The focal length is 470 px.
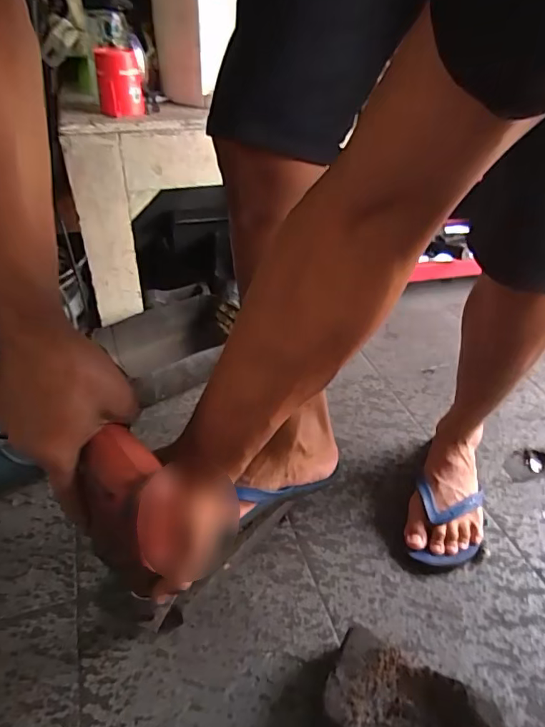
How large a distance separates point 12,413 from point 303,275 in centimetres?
22.1

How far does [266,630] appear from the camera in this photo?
0.565m

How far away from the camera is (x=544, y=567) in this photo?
2.143 ft

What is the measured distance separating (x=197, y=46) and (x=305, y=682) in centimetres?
94.8

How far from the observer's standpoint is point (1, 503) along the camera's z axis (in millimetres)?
678

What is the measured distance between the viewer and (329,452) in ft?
2.166

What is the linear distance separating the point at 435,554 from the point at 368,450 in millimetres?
207

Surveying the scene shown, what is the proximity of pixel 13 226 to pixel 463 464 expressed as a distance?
634mm

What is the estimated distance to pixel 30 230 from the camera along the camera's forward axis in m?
0.310

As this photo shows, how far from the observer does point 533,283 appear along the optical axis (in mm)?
456

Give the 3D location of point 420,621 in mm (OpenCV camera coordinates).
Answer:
(187, 326, 583)

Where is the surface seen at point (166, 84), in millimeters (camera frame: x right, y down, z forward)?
(-192, -500, 878)

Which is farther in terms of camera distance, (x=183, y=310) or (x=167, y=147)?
(x=183, y=310)

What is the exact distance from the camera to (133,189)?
798 millimetres

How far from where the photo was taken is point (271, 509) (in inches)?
25.86

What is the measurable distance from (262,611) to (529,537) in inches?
16.11

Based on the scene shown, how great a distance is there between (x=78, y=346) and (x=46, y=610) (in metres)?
0.429

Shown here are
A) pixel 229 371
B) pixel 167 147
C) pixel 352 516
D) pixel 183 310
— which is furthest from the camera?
pixel 183 310

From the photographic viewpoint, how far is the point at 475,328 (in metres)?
0.587

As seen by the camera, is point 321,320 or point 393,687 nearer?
point 321,320

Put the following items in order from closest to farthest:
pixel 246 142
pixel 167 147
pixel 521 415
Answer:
pixel 246 142
pixel 167 147
pixel 521 415

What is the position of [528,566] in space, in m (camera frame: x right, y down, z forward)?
(0.358, 0.285, 0.653)

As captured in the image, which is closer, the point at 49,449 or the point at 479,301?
the point at 49,449
